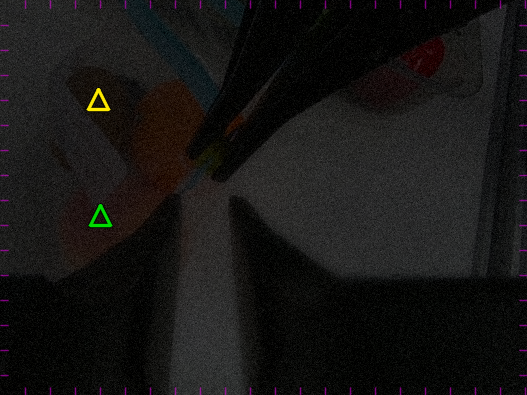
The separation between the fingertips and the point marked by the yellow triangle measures 113 mm.
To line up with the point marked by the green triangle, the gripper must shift left.
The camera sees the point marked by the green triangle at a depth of 226 mm.
